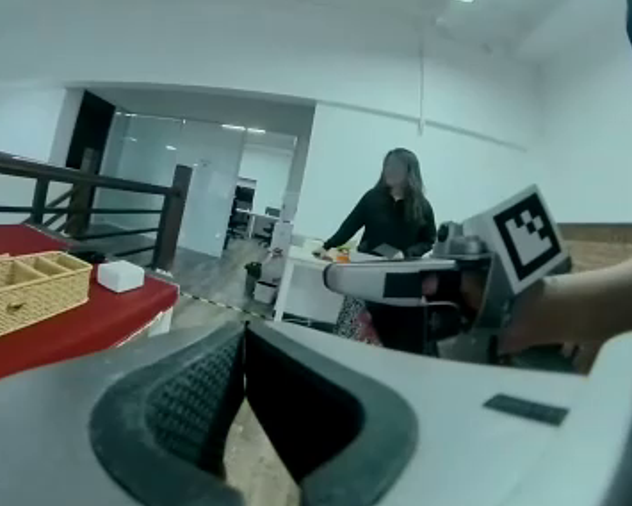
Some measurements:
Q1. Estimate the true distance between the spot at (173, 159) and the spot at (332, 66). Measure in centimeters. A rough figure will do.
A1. ~341 centimeters

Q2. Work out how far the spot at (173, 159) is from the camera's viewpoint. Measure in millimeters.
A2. ~4214 millimeters

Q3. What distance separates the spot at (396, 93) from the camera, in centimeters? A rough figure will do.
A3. ~239 centimeters

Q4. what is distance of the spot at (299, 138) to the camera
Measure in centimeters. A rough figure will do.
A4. ~417 centimeters

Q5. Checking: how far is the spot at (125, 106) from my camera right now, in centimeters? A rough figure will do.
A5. ~357 centimeters

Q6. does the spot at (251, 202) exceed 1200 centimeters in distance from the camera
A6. no

